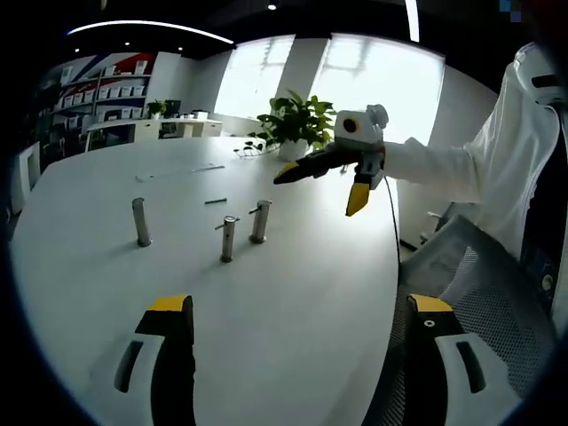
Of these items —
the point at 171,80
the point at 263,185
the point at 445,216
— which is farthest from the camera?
the point at 171,80

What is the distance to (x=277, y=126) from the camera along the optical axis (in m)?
0.796

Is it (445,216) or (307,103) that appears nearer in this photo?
(307,103)

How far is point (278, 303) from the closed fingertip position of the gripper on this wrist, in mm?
98

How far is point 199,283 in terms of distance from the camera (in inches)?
7.42

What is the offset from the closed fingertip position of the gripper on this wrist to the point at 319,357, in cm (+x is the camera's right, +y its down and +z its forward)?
(2.0, 8.2, 3.3)

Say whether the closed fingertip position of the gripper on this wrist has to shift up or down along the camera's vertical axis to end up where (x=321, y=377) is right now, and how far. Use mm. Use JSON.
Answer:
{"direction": "down", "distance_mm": 93}

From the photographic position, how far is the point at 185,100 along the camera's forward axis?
4.008 m

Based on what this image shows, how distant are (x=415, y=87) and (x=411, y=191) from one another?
4.814 feet

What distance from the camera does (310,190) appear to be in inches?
23.30

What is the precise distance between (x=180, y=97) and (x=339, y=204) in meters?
5.817

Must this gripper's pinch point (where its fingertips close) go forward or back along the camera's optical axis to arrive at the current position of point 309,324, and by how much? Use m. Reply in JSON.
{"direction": "forward", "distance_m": 0.068}

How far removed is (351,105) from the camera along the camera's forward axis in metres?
2.229

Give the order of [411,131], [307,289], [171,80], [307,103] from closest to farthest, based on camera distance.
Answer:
[307,289] → [307,103] → [411,131] → [171,80]

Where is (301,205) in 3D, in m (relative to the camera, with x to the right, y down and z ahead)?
(0.014, -0.028, 0.465)

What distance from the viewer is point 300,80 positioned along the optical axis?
2.375m

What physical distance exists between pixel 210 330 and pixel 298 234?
0.231 metres

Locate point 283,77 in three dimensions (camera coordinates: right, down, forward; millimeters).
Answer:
(-203, -2301, 2488)

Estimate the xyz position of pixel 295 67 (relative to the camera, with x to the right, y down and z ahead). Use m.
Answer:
(-0.012, -2.409, 2.344)

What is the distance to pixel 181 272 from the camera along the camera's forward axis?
7.52 inches

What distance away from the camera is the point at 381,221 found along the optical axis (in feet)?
1.729

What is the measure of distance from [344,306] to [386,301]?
7.8 centimetres

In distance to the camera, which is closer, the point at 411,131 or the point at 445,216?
the point at 445,216

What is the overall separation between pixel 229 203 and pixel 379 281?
1.060ft

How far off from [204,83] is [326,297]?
543.6 cm

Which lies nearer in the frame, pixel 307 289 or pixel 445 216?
pixel 307 289

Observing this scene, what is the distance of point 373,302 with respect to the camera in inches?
9.25
